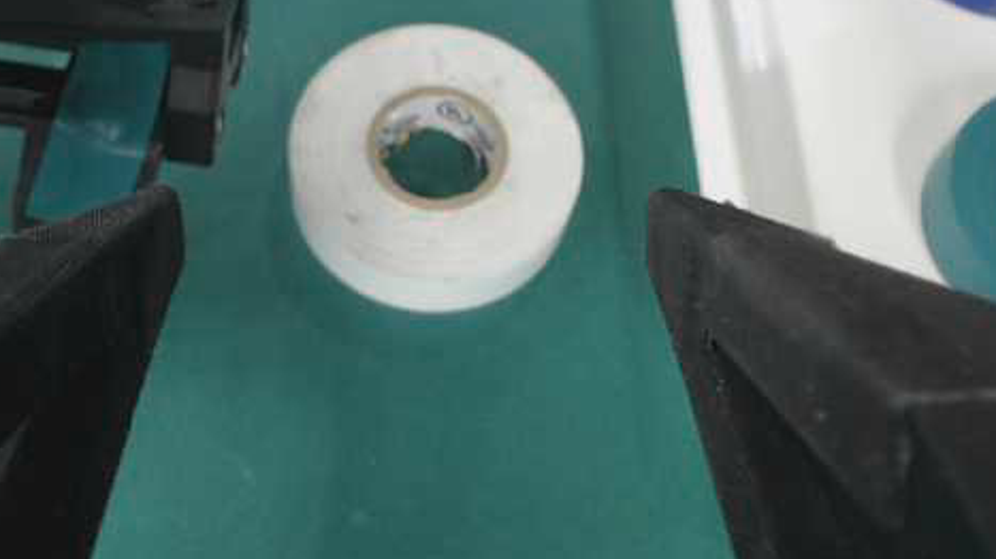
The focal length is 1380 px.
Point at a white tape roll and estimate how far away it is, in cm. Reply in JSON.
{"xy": [412, 252], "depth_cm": 33.5}
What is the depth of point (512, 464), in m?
0.329
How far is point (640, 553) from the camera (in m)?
0.321
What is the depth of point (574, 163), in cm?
35.0
